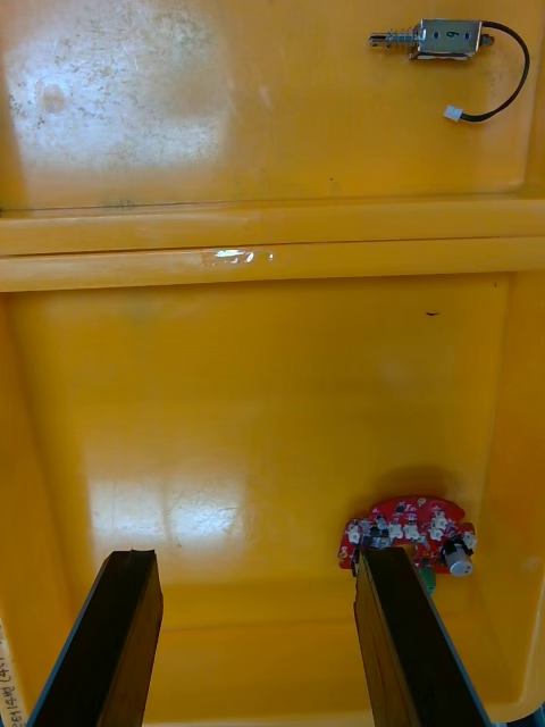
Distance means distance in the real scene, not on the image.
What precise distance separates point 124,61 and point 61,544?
12.08 inches

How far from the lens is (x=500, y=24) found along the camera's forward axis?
8.47 inches

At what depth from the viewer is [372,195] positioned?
0.816ft

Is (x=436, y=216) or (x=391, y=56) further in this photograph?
(x=391, y=56)

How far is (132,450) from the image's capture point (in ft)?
0.958

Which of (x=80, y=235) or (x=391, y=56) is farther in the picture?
(x=391, y=56)

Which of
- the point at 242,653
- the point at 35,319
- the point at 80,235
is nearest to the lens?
the point at 80,235

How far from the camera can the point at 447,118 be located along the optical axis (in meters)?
0.237

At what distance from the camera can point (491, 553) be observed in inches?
12.01

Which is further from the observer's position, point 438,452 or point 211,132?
point 438,452

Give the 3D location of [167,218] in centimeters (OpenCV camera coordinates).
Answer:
(-4.0, -5.7, 18.9)

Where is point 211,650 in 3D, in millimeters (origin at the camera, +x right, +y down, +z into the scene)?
(-37, 219, 325)

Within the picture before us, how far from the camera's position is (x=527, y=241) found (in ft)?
0.635

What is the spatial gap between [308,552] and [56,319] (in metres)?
0.232

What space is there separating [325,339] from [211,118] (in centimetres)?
13.8

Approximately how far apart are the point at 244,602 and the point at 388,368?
0.680 feet

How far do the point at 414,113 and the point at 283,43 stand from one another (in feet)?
0.254

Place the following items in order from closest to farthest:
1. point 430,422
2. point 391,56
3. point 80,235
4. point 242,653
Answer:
point 80,235 → point 391,56 → point 430,422 → point 242,653

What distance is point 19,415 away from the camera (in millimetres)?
273

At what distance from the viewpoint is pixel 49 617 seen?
304 mm

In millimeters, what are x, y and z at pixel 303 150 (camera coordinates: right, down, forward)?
(23, -109, 241)

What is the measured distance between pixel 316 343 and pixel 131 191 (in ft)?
0.450

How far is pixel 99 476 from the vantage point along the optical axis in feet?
0.976
